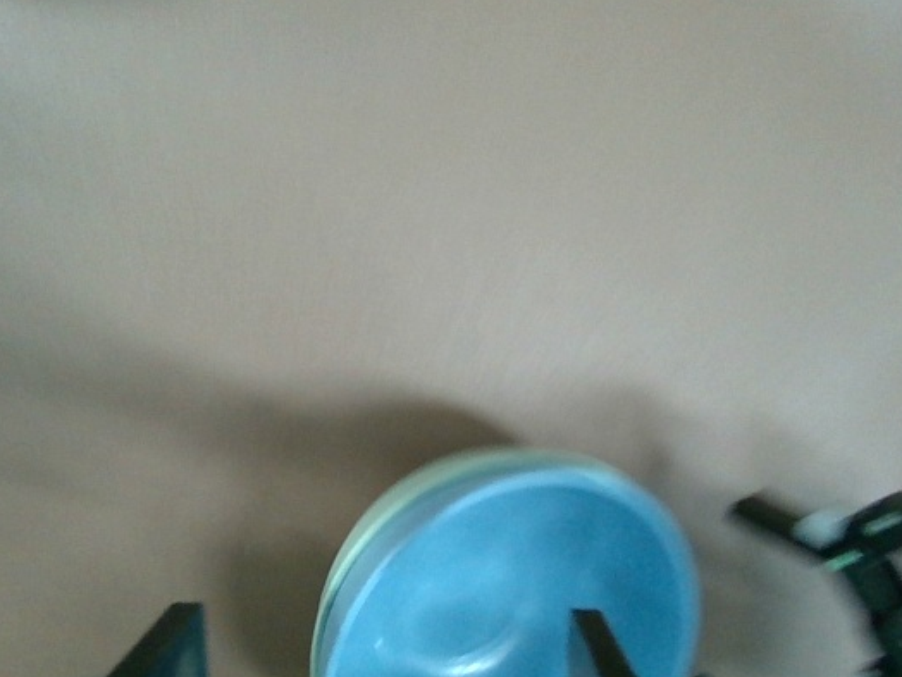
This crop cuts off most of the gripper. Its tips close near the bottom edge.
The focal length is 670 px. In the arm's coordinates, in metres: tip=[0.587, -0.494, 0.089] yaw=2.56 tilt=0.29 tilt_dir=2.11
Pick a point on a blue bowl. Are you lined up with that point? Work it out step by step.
Blue bowl: pixel (460, 577)
Going straight down, the gripper lands at: (366, 592)
Offset right in the picture ≈ 0.042 m
Offset up in the picture ≈ -0.022 m, ignoring height (the point only appears above the landing spot because of the viewpoint)
Picture right, in the arm's axes = (cos(yaw), sin(yaw)) = (cos(2.56), sin(2.56)) = (-0.836, 0.549)
Picture up, in the arm's axes = (-sin(yaw), cos(yaw)) = (-0.549, -0.836)
Move = offset right × picture right + offset up × picture up = 0.042 × (-0.836, 0.549) + (-0.022) × (-0.549, -0.836) = (-0.023, 0.041) m
New position = tip + move = (0.587, -0.494) + (-0.023, 0.041) = (0.564, -0.453) m
Distance to move = √((-0.023)² + 0.041²) = 0.047 m
Lined up (within 0.02 m)? 0.047 ≥ 0.02, so no
